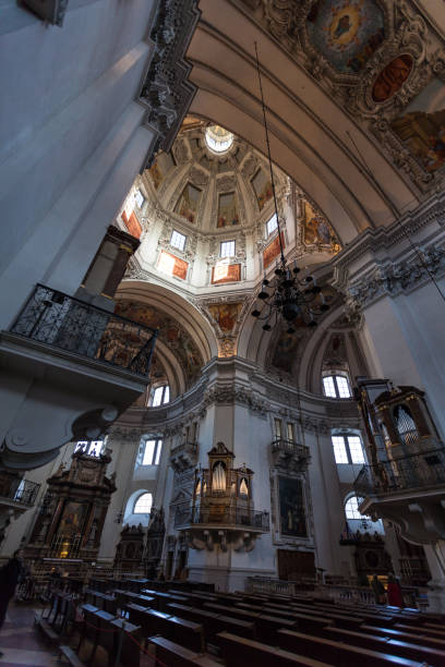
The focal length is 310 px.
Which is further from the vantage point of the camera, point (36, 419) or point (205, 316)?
point (205, 316)

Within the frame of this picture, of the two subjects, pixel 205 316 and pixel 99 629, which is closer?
pixel 99 629

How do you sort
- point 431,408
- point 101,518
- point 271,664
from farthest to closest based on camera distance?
point 101,518 > point 431,408 > point 271,664

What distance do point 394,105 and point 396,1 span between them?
2.22 meters

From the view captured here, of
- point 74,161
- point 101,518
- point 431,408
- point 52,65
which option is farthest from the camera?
point 101,518

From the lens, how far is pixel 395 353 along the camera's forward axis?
7.53m

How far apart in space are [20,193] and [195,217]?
16723mm

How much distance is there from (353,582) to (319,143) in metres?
16.2

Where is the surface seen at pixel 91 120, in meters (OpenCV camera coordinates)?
(-1.82, -2.95, 4.26)

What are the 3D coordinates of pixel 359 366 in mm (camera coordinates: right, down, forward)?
(7925, 1926, 17797)

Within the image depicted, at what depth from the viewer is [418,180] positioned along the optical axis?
913cm

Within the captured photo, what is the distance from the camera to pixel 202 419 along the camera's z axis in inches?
563

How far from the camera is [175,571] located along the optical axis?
1152cm

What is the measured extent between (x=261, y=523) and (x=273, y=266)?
11.1m

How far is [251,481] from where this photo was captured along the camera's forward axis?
461 inches

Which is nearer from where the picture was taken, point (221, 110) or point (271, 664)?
point (271, 664)

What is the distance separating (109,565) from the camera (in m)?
13.4

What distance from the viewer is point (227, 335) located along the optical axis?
15109mm

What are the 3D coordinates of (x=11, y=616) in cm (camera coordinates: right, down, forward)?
(-382, 513, 557)

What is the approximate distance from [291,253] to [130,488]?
14197 millimetres

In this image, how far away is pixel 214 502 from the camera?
35.3ft

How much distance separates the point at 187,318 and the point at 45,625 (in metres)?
12.7

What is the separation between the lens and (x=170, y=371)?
18.2 metres
